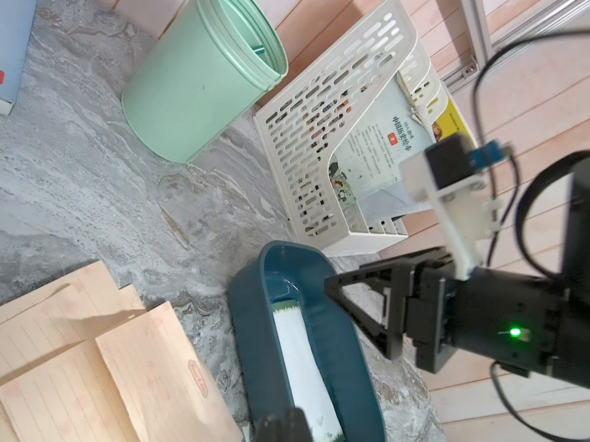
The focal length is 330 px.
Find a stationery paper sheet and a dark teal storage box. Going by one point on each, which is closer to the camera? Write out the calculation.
Stationery paper sheet: at (183, 422), depth ≈ 25.2 cm
Dark teal storage box: at (289, 270), depth ≈ 44.2 cm
Comparison: 25.2 < 44.2
Answer: stationery paper sheet
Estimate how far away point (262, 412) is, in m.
0.313
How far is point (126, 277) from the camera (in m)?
0.288
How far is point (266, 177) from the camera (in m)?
0.535
